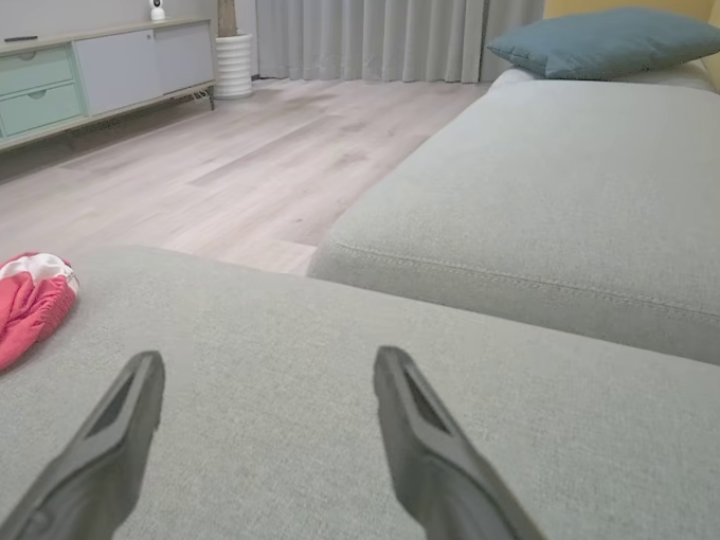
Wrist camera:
1. Judging from the image, how far is pixel [524, 430] from pixel [429, 317], in centimeters? Digits only.
15.0
2. Does pixel [230, 538] fall at a range of less than 20 cm from the camera? Write 1 for yes and 0 for no.
0
3. how far between pixel [480, 300] and pixel [648, 523]
In centimeters, please. Digits only.
34.6
4. how far apart pixel [504, 55] and pixel [454, 32]
In centimeters, please. Digits only.
195.9
5. Looking at this photo, what's the depth of pixel [454, 32], in centimeters? Digits only.
356.0
